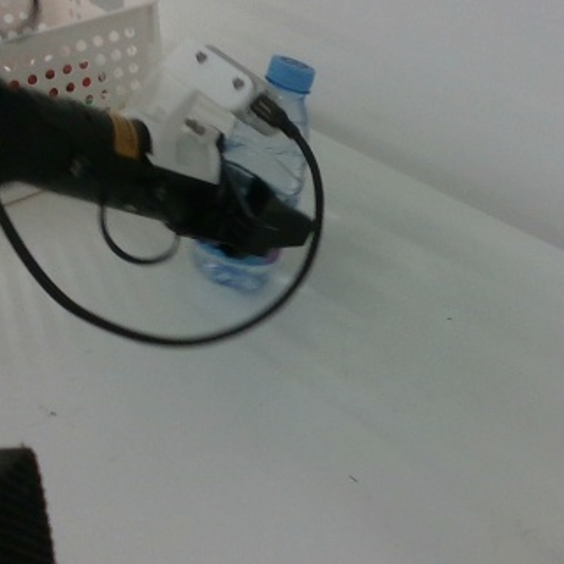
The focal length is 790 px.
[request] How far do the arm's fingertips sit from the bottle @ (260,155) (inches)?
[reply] 16.3 inches
